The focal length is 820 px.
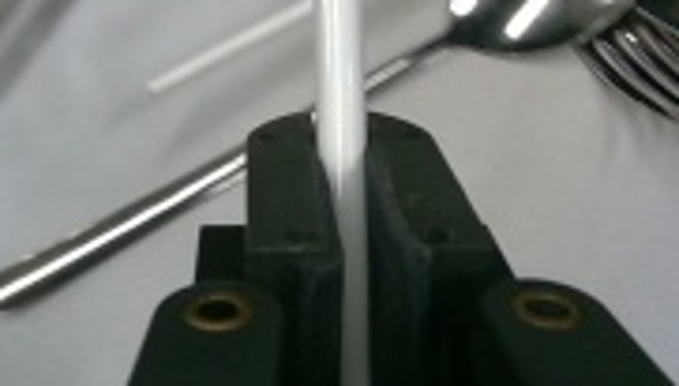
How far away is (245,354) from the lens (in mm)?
67

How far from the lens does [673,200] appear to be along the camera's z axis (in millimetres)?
208

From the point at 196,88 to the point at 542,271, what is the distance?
96 mm

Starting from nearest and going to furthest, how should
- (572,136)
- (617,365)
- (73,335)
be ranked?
(617,365), (73,335), (572,136)

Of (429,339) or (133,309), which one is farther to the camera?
(133,309)

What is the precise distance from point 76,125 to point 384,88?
8.0 cm

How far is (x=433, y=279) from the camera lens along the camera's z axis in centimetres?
7.8

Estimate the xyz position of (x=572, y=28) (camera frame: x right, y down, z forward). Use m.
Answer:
(0.058, -0.042, 0.208)

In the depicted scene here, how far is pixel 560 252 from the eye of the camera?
20.2 cm

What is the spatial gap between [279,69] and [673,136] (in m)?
0.101

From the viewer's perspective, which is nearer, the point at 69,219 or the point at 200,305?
the point at 200,305

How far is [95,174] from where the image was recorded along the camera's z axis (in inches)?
7.86

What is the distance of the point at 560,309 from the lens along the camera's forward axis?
0.247 ft

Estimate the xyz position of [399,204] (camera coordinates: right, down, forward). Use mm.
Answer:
(6, 1, 87)

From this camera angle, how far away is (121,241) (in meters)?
0.195

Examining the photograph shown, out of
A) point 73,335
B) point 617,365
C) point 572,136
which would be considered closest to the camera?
point 617,365

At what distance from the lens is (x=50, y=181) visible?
19.8cm

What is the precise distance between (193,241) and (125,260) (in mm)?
17

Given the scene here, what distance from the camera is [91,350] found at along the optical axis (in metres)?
0.188

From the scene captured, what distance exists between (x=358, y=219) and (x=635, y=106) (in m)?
0.139

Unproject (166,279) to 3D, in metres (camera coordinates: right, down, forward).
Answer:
(-0.042, 0.020, 0.194)

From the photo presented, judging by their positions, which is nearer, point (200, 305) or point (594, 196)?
point (200, 305)

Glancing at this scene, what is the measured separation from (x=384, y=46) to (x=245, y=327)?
0.504 ft
